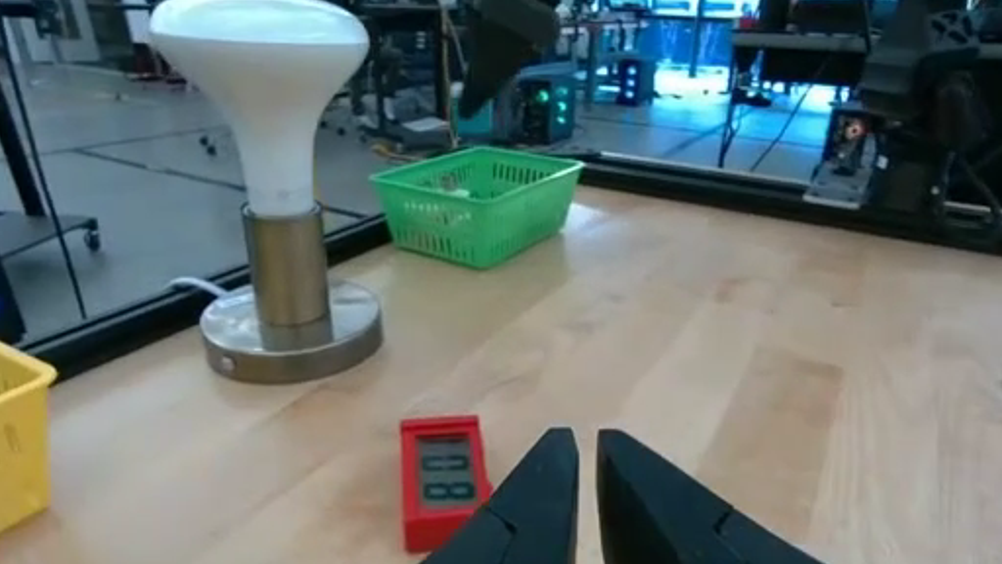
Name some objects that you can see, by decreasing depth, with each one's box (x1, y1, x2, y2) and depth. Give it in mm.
- black computer tower: [616, 57, 656, 106], 4534 mm
- black computer tower: [515, 72, 575, 145], 4165 mm
- green plastic basket: [372, 147, 583, 268], 441 mm
- red digital multimeter: [401, 415, 493, 552], 251 mm

